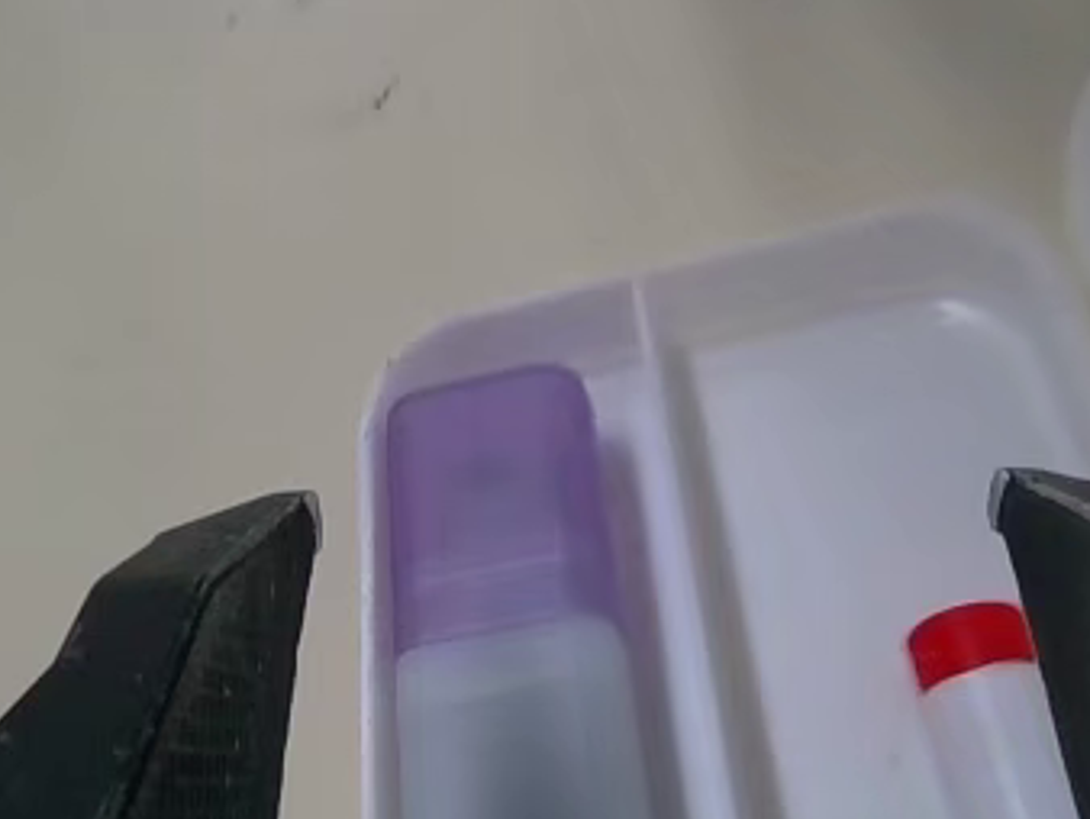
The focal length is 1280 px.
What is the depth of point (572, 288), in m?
0.174
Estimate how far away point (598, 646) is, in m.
0.141
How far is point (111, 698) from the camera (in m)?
0.069
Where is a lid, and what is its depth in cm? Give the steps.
Position in the image: (501, 546)
Edge pixels: (390, 519), (601, 490)
Apparent size = √((601 − 390)² + (519 − 490)²) = 213 px
Actual size ≈ 2.7 cm
Distance = focal length × actual size / apparent size = 1280 × 2.7 / 213 = 16.2 cm
